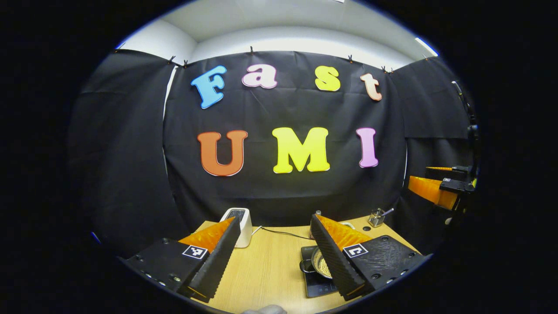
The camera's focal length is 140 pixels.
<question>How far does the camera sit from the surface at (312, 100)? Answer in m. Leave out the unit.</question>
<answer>0.703</answer>
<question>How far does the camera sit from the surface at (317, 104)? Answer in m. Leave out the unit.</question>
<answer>0.708</answer>
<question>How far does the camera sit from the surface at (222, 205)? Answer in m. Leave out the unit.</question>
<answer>0.725</answer>
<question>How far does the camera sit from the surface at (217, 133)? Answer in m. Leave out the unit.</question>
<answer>0.692</answer>
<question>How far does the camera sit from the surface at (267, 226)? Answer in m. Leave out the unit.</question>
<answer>0.744</answer>
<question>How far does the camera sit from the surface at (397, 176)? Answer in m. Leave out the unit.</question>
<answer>0.774</answer>
